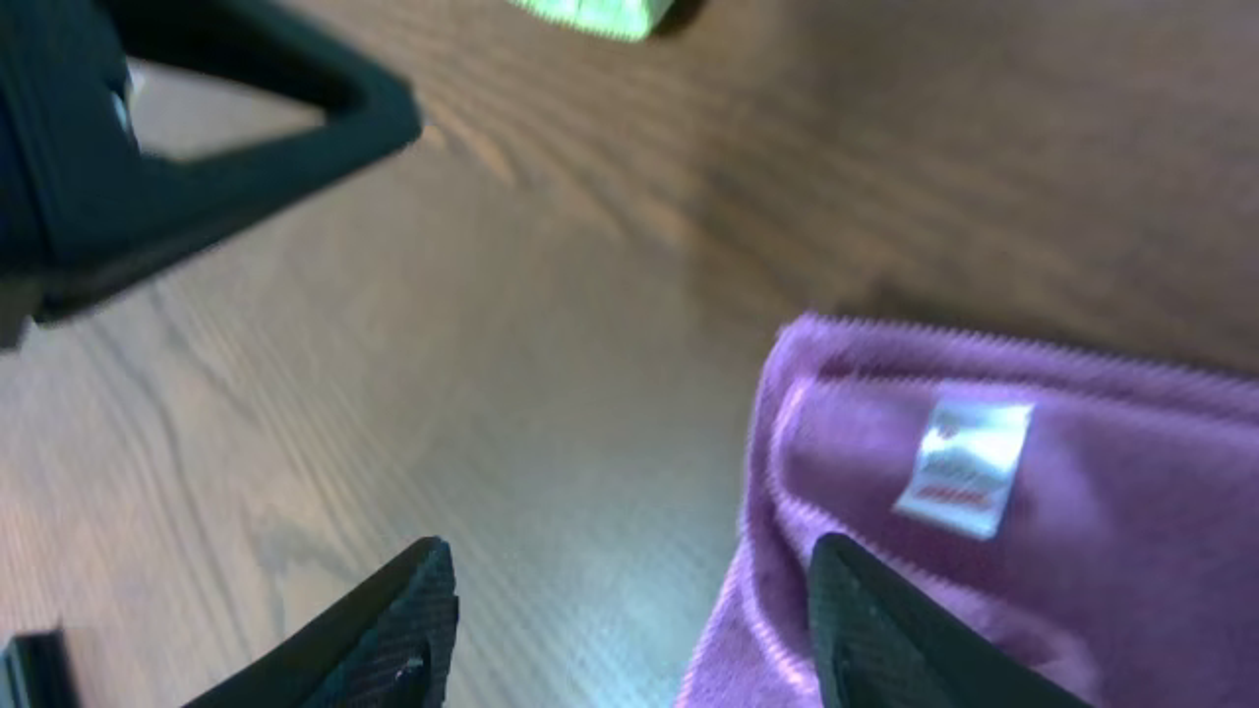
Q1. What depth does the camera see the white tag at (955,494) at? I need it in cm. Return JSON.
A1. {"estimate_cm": 15.4}

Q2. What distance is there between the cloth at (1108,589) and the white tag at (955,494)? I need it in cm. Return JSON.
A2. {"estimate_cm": 4.2}

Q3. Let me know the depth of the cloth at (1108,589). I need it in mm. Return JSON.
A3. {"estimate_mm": 151}

